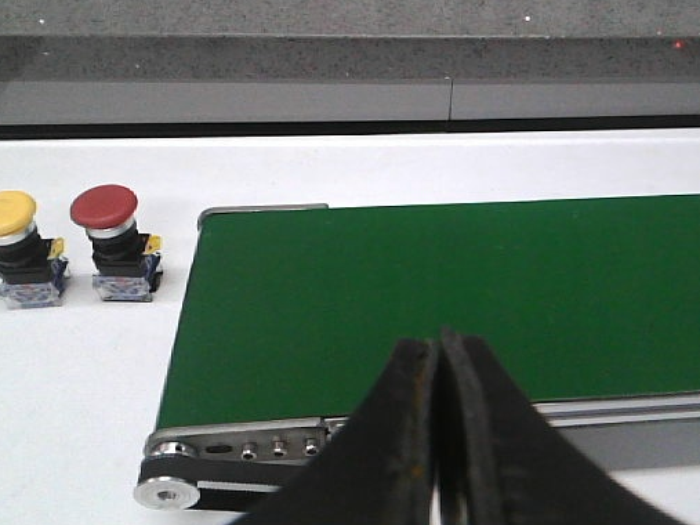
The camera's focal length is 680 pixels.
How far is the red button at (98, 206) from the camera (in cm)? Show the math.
True size ≈ 3.7 cm
Opposite edges: (72, 206), (135, 206)
Apparent size = 135 - 72 = 63 px
Distance from the camera = focal length · true size / apparent size = 680 · 3.7 / 63 = 39.9 cm
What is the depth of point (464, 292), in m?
0.382
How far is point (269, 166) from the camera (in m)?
0.572
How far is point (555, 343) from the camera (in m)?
0.358
